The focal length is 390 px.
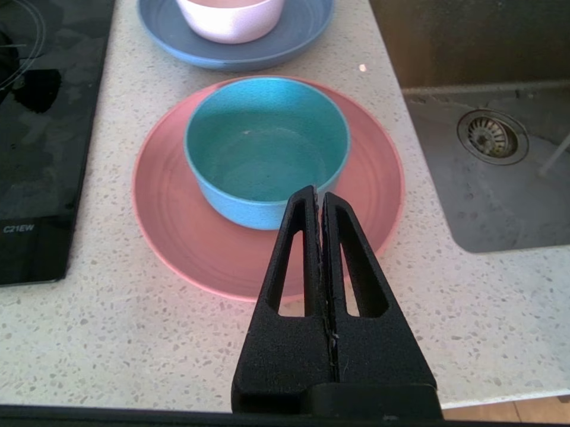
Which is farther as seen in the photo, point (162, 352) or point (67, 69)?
point (67, 69)

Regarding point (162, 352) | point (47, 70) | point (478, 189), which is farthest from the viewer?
point (478, 189)

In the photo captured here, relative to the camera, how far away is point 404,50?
62.4 cm

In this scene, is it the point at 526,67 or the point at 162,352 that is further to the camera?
the point at 526,67

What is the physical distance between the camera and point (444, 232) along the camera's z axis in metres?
0.30

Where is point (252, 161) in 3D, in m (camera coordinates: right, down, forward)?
(-0.027, -0.042, 0.311)

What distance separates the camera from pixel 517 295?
0.29m

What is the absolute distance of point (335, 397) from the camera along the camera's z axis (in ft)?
0.23

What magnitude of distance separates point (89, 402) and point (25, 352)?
0.191 feet

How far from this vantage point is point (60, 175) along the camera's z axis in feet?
1.03

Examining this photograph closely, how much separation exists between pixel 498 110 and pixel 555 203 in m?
0.19

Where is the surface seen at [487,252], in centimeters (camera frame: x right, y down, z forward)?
(15.9, 3.1, 30.4)

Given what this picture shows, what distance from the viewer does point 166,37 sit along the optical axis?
0.38 m

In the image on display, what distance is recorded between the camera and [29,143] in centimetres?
32.9

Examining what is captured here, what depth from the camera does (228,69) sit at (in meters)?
0.37

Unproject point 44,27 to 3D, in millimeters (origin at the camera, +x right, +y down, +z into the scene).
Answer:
(-253, -196, 400)

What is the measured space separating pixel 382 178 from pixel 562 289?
16.1 cm

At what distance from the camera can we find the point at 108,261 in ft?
0.93

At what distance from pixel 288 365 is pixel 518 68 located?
0.78 m

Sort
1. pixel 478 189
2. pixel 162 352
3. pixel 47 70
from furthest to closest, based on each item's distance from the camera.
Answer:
pixel 478 189 > pixel 47 70 > pixel 162 352

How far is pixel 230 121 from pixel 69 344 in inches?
7.89

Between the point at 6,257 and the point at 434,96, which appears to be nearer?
the point at 6,257
